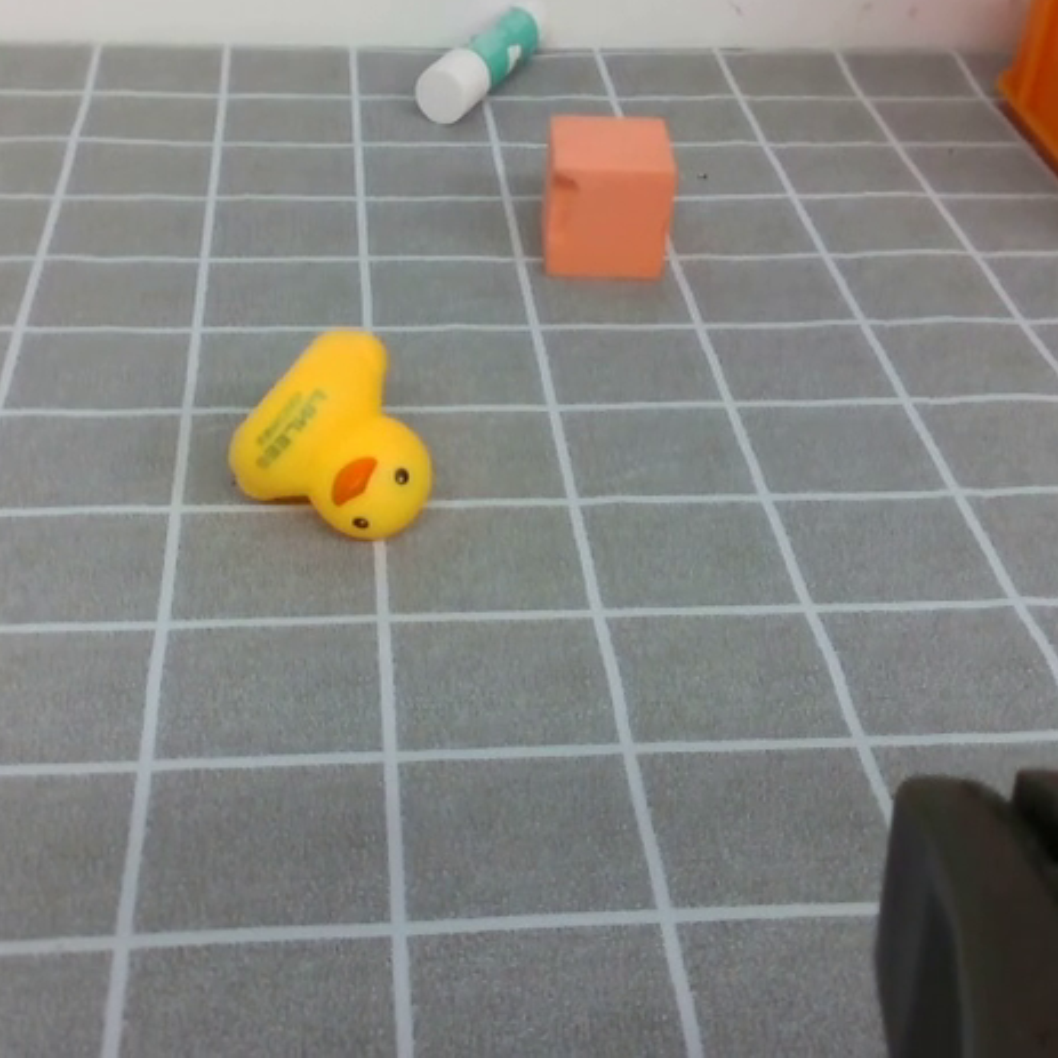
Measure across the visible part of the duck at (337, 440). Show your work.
Real size ~ 4.5 cm
Edge pixels: (276, 385), (419, 513)
Size in the image = sqrt((419 - 276)**2 + (513 - 385)**2) = 192 px
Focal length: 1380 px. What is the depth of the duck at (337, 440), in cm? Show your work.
Depth = focal length * real size / size in the image = 1380 * 4.5 / 192 = 32.3 cm
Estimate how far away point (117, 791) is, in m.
0.275
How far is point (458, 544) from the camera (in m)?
0.335
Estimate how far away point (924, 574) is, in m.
0.332
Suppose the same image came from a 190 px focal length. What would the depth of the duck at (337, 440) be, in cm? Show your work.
Depth = focal length * real size / size in the image = 190 * 4.5 / 192 = 4.5 cm
